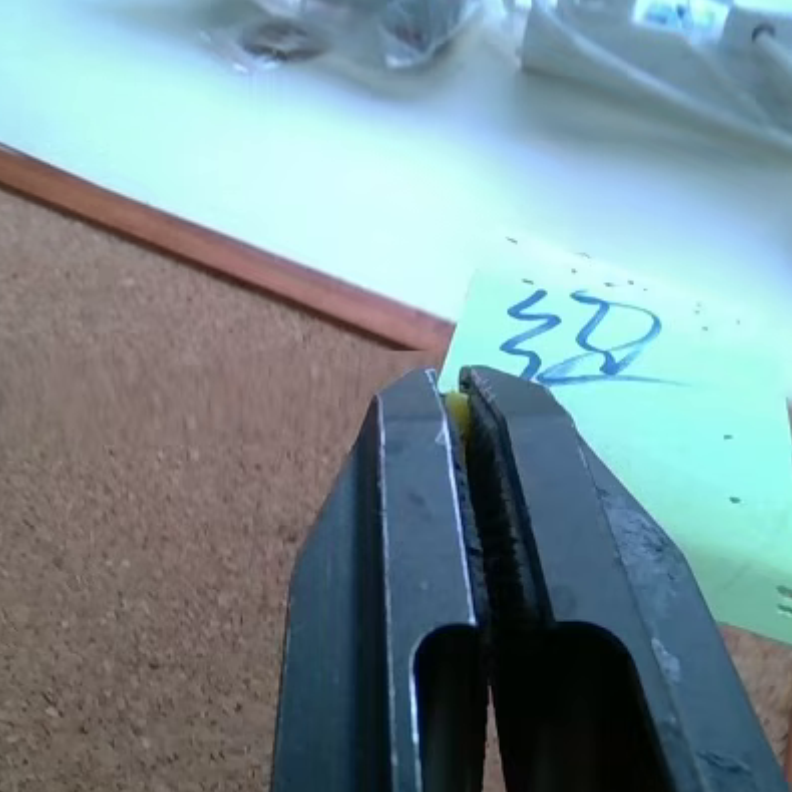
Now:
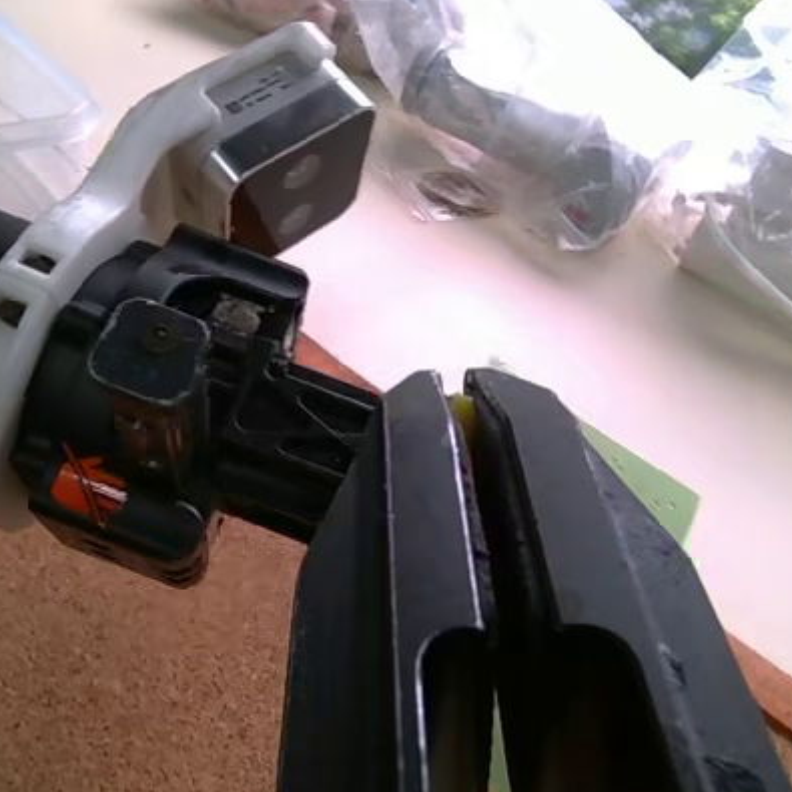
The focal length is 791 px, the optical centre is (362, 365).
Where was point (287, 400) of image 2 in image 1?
moved
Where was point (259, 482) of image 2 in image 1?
moved
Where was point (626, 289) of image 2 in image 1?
[469, 96]
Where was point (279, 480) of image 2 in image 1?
moved
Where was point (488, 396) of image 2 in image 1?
on the gripper
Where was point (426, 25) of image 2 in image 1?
out of view
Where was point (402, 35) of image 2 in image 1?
out of view
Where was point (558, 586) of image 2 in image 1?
on the gripper
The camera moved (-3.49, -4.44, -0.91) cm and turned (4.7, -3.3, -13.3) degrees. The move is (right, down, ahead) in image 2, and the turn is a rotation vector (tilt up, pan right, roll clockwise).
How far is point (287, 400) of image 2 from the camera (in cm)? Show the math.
Same point in image 1: it moved, so can't triangulate
Depth ≈ 13.0 cm
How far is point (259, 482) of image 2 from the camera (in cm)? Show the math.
Same point in image 1: it moved, so can't triangulate
Depth ≈ 12.8 cm
